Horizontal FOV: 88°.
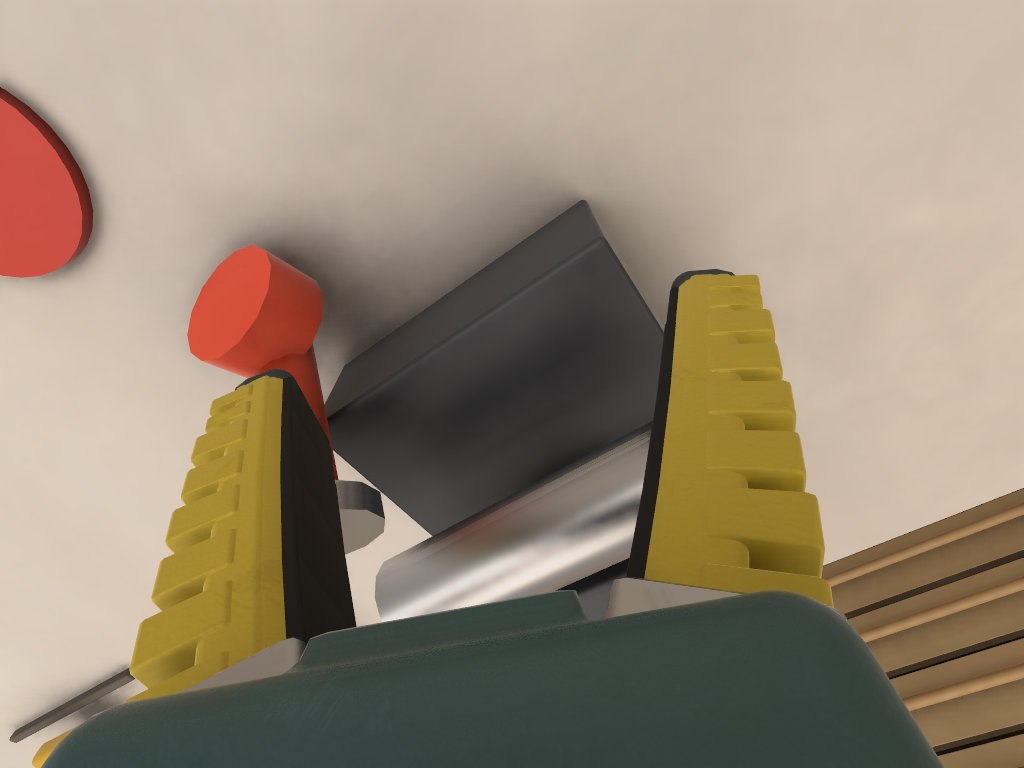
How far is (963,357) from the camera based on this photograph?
0.234 metres

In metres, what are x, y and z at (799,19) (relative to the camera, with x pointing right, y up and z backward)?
(0.091, 0.115, -0.168)

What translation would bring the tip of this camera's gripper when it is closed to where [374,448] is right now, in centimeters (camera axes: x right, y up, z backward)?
(-4.5, -2.7, -5.8)

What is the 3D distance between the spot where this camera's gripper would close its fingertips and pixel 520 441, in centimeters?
6.2

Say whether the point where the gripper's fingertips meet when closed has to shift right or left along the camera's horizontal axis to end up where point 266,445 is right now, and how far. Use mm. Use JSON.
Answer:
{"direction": "left", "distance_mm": 43}

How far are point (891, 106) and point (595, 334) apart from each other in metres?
0.129

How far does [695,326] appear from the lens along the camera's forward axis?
10.6 cm

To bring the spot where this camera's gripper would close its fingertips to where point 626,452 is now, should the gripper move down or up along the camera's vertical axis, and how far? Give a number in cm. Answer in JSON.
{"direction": "down", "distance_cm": 2.1}

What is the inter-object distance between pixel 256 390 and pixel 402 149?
0.343 ft

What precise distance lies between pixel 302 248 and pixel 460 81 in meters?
0.085

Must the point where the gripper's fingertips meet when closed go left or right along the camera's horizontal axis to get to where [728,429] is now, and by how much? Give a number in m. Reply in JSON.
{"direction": "right", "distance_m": 0.039}

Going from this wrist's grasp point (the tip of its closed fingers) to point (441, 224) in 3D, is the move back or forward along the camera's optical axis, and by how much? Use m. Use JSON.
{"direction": "forward", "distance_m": 0.061}

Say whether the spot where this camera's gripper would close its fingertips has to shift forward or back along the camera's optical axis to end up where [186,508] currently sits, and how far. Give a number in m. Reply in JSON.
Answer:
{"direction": "back", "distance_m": 0.045}

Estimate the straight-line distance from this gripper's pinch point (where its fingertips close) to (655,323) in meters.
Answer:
0.064

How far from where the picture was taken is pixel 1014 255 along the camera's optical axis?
20.9 cm

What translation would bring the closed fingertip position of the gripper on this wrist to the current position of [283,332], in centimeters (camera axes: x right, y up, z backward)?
(-7.0, 1.4, -3.7)

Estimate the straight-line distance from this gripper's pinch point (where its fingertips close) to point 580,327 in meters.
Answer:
0.045

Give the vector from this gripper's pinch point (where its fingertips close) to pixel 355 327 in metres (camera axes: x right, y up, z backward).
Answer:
(-0.059, 0.021, -0.084)

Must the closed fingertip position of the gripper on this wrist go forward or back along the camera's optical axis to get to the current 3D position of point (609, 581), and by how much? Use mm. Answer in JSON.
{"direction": "forward", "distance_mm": 28}

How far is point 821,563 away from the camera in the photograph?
0.062m
